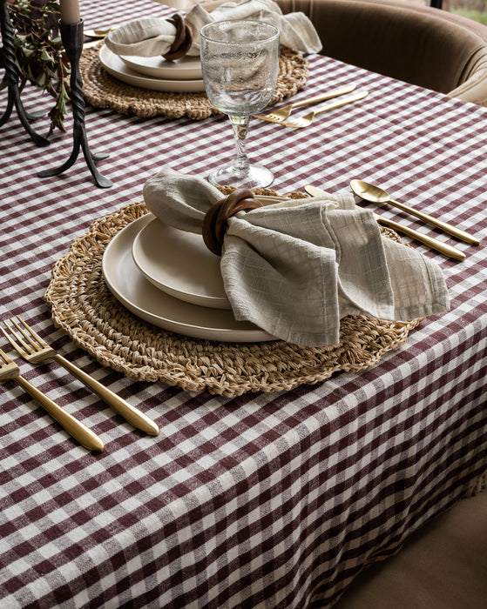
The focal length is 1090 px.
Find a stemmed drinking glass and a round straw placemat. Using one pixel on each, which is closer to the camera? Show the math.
Stemmed drinking glass: pixel (240, 87), depth ≈ 125.3 cm
Round straw placemat: pixel (189, 353), depth ≈ 101.9 cm
Comparison: 101.9 < 125.3
Closer to the camera: round straw placemat
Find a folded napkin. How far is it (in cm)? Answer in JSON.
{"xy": [306, 262], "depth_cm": 99.7}
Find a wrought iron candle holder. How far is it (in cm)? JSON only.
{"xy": [77, 108], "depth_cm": 135.7}
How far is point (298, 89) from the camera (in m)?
1.58
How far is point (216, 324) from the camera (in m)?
1.03
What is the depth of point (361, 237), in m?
1.03
